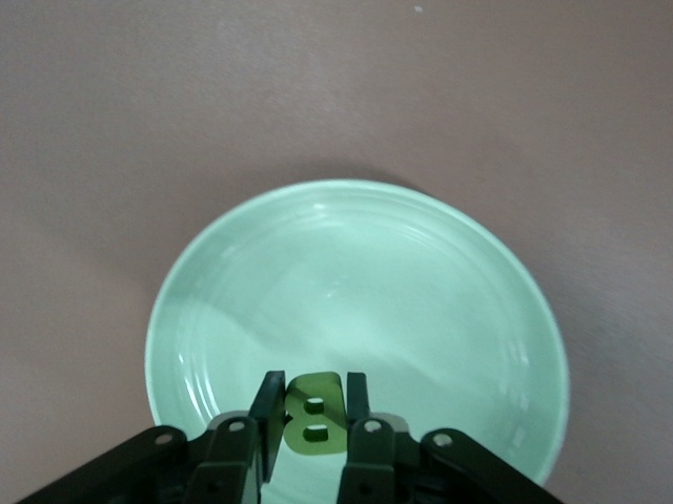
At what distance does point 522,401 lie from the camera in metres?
0.194

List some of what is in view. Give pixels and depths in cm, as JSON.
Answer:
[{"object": "pale green plate", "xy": [211, 273], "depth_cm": 20.1}]

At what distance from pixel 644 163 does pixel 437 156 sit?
0.091m

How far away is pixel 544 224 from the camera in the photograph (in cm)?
19.2

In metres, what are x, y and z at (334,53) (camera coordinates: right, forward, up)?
(-0.002, 0.190, 0.095)

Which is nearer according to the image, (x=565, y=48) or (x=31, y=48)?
(x=565, y=48)

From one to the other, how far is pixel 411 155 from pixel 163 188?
0.129 meters

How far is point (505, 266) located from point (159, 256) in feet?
0.576

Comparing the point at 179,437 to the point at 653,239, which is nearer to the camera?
the point at 179,437

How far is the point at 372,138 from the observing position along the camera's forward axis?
0.195 meters

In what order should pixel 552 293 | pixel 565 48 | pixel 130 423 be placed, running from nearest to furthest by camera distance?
pixel 565 48
pixel 552 293
pixel 130 423

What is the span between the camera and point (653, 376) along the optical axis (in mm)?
199

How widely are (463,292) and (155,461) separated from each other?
0.145 m

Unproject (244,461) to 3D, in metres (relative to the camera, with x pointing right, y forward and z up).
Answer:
(-0.023, 0.096, -0.049)

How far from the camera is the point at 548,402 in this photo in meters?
0.184

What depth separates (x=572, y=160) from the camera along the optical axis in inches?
7.29

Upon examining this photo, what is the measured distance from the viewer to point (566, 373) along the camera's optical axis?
0.174m

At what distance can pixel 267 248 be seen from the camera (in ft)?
0.654
